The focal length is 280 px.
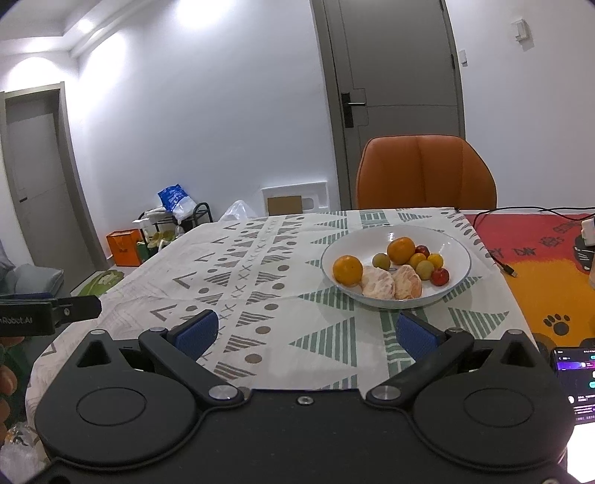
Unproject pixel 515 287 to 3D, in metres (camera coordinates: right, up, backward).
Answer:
(0.299, -0.059, -0.308)

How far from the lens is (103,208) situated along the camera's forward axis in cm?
228.2

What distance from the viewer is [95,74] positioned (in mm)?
1678

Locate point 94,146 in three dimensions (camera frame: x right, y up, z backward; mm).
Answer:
(-2057, 972, -2003)

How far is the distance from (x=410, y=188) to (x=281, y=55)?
1.350 metres

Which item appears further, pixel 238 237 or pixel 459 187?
pixel 459 187

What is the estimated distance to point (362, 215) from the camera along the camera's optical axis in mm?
620

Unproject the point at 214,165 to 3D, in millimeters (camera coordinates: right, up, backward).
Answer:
(-675, 591, -1922)

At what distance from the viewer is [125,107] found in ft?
5.917

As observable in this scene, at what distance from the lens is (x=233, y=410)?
0.050 m

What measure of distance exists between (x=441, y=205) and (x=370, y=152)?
0.962 ft

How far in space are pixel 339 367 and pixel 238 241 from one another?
400 mm

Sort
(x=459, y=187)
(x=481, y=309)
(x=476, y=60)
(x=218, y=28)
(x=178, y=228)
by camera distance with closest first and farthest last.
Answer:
(x=481, y=309), (x=459, y=187), (x=476, y=60), (x=218, y=28), (x=178, y=228)

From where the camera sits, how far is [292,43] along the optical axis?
1.459 meters

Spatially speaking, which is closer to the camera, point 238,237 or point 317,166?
point 238,237

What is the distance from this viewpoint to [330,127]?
1.676 m

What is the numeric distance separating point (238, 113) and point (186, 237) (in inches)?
54.91

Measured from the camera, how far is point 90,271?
2.271 metres

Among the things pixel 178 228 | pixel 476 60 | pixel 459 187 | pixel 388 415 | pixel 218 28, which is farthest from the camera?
pixel 178 228

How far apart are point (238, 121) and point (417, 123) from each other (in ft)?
3.929

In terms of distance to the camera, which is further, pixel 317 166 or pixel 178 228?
pixel 178 228

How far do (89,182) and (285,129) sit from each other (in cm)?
208.1

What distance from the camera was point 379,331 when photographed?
28.9 cm
